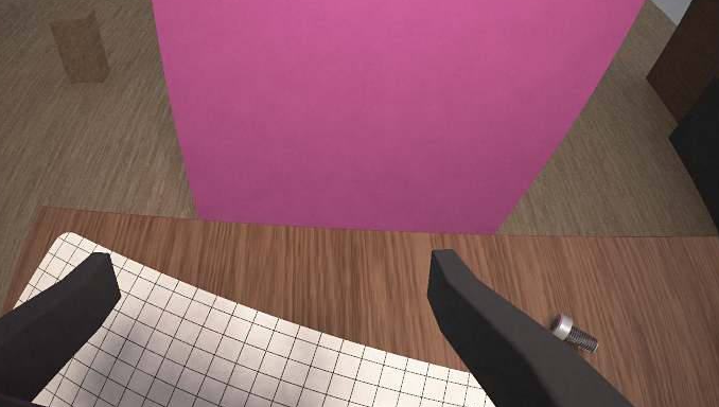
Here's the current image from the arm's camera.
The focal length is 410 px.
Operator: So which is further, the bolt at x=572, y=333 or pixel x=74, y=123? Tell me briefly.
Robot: Pixel x=74, y=123, I'd say.
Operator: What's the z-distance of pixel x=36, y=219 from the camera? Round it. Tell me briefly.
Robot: About 25 cm from the camera.
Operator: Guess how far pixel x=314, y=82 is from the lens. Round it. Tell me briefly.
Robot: Looks like 60 cm.
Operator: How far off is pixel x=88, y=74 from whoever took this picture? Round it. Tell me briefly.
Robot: 153 cm, roughly.
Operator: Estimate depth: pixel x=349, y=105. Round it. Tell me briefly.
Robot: 64 cm from the camera.
